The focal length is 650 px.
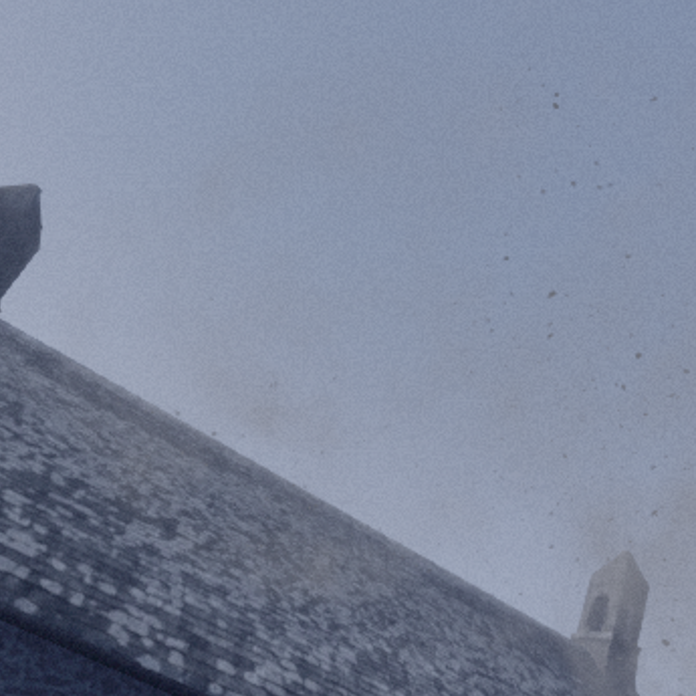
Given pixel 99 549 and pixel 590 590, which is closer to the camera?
pixel 99 549

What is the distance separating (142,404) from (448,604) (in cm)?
1028

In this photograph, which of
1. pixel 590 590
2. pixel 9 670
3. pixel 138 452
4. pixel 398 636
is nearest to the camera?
pixel 9 670

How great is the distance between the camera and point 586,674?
1864 cm

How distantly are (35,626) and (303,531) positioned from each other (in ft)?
27.6

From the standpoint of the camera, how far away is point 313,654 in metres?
11.9

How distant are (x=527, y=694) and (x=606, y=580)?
8.18 meters

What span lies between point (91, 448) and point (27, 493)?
280 cm

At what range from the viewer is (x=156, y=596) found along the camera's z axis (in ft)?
35.6

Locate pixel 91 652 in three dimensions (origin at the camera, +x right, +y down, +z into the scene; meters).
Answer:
(-3.86, 4.63, 9.02)

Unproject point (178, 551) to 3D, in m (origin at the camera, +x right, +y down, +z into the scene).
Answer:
(-3.40, 4.18, 12.41)

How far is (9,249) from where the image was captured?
17824 millimetres

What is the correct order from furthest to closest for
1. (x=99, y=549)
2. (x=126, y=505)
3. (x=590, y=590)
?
(x=590, y=590)
(x=126, y=505)
(x=99, y=549)

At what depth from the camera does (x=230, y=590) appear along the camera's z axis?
40.1 ft

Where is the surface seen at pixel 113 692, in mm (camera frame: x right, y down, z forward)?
(-3589, 5319, 9058)

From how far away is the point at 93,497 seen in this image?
493 inches

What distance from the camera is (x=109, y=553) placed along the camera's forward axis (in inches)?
439

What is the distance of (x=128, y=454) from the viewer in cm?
1491

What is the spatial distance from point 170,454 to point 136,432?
40.3 inches

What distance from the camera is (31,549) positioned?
1015 cm

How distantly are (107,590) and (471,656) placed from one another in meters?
9.70

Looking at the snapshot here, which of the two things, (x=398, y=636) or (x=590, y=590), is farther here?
(x=590, y=590)

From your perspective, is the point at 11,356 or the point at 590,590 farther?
the point at 590,590
